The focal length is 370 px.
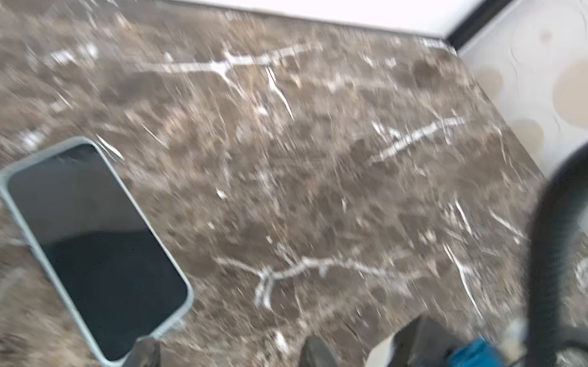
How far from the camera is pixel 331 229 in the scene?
37.8cm

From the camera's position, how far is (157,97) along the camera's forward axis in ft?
1.12

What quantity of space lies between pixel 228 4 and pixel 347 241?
1.129 ft

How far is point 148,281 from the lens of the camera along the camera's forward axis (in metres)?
0.26

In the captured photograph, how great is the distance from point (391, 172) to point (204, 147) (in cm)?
23.0

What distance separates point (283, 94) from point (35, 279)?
304mm

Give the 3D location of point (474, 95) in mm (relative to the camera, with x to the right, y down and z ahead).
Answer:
(289, -140, 668)

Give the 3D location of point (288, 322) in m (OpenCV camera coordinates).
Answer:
(-0.008, 0.102, 0.312)

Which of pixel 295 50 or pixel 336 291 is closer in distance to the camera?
pixel 336 291

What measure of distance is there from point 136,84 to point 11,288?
0.19 metres

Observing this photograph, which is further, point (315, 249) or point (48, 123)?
point (315, 249)

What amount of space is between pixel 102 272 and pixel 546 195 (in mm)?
243

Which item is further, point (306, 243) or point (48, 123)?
point (306, 243)

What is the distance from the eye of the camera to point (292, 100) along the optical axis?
438mm

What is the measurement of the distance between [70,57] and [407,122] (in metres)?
0.42

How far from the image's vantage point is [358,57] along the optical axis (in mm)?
552

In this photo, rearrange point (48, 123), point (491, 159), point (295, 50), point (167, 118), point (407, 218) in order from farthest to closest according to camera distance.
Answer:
point (491, 159), point (295, 50), point (407, 218), point (167, 118), point (48, 123)

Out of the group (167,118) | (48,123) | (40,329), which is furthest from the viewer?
(167,118)

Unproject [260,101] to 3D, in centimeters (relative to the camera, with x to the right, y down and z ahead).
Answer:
(-4.0, -8.7, 41.2)

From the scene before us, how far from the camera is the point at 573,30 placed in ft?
2.15

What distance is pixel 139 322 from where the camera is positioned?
246 millimetres

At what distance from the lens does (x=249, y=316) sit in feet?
0.97

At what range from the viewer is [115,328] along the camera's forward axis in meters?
0.24
